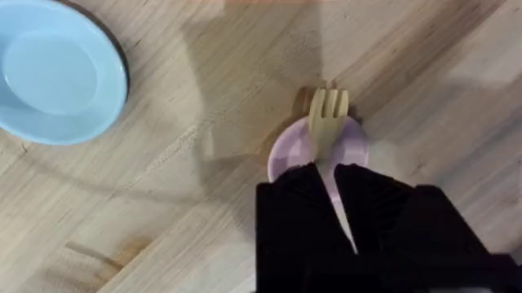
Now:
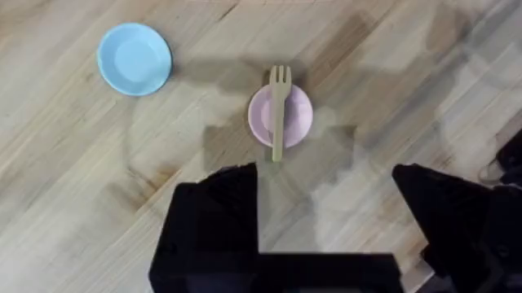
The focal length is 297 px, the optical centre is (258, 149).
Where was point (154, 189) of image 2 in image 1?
[116, 268]
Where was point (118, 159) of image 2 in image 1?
[48, 235]
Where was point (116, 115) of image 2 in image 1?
[29, 170]
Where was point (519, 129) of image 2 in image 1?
out of view
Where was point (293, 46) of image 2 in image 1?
[353, 45]
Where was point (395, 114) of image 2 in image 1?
[477, 146]
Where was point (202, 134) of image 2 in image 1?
[191, 191]
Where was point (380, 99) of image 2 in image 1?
[463, 127]
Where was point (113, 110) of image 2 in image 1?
[22, 163]
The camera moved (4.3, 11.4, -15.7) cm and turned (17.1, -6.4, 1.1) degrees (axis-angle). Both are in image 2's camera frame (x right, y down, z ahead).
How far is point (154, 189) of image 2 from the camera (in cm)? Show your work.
In image 1: (116, 268)
Lens distortion: small
Corrected for the turn = (116, 268) rotated by (-17.1, 6.4, -1.1) degrees = (136, 382)
Parallax in y = 382 - 189 = 193 px
Pixels from centre = 382 - 149 = 233 px
Depth = (focal length * move down - pixels from centre * move ahead) / parallax = (297 * 11.4 - 233 * (-15.7)) / 193 = (3385.8 - (-3658.1)) / 193 = 7043.9 / 193 = 36.5 cm
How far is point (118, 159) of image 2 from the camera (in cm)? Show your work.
In image 1: (48, 235)
Lens distortion: small
Corrected for the turn = (48, 235) rotated by (-17.1, 6.4, -1.1) degrees = (72, 337)
Parallax in y = 337 - 159 = 178 px
Pixels from centre = 337 - 149 = 188 px
Depth = (focal length * move down - pixels from centre * move ahead) / parallax = (297 * 11.4 - 188 * (-15.7)) / 178 = (3385.8 - (-2951.6)) / 178 = 6337.4 / 178 = 35.6 cm
